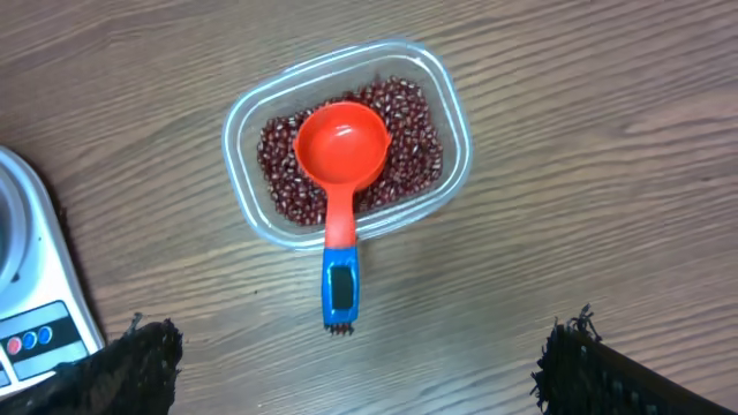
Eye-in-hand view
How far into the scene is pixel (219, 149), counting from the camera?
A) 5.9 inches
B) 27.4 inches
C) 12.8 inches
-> C
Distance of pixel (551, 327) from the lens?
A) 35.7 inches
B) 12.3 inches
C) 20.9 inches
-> B
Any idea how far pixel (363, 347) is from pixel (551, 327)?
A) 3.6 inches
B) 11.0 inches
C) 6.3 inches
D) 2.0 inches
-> C
